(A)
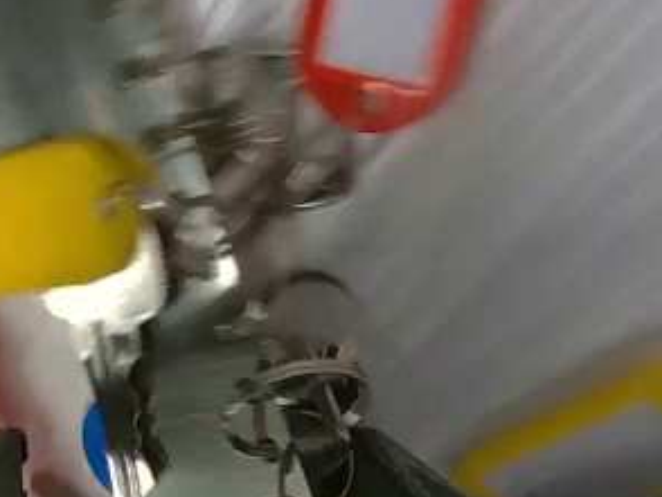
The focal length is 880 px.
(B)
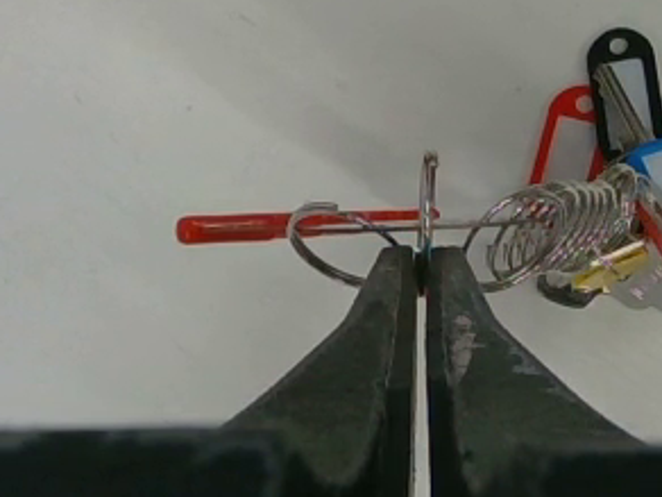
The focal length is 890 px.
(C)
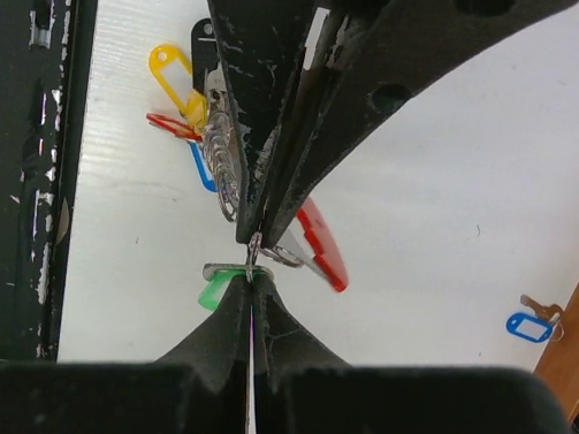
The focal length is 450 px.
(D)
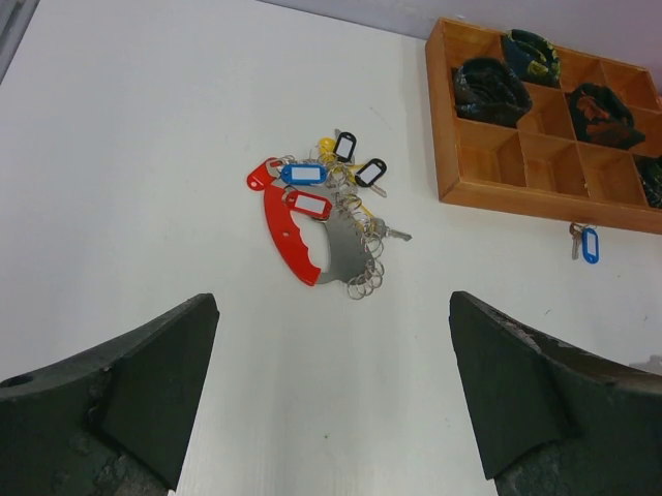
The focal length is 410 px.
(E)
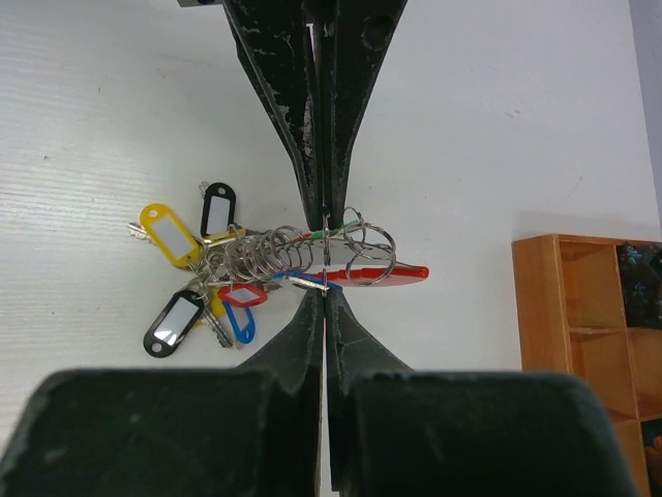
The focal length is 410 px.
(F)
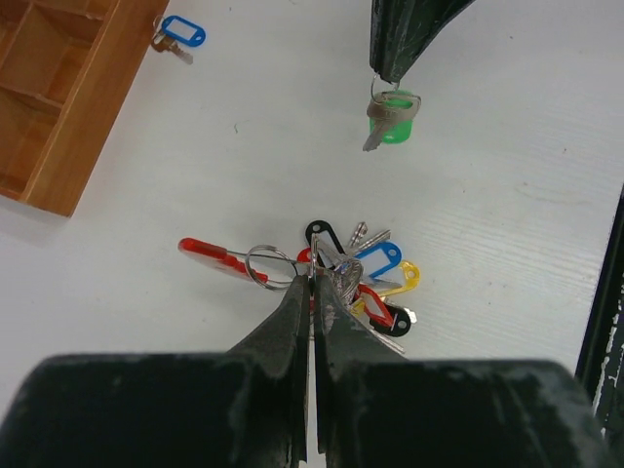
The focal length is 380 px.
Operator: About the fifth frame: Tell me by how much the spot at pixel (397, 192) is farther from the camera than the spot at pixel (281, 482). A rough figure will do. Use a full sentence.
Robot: Taking the spot at pixel (281, 482) as the reference, the spot at pixel (397, 192) is farther away by 31 cm.
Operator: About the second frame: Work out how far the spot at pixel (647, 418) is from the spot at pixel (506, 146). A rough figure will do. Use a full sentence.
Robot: The spot at pixel (506, 146) lies at a distance from the spot at pixel (647, 418) of about 10 cm.
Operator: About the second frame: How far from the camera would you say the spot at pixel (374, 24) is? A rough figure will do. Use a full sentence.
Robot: The depth of the spot at pixel (374, 24) is 31 cm.
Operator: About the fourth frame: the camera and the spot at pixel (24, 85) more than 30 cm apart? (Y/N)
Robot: Y
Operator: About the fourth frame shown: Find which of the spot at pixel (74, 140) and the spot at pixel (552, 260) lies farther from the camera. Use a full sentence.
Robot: Comparing the spot at pixel (74, 140) with the spot at pixel (552, 260), the object at greater depth is the spot at pixel (552, 260).
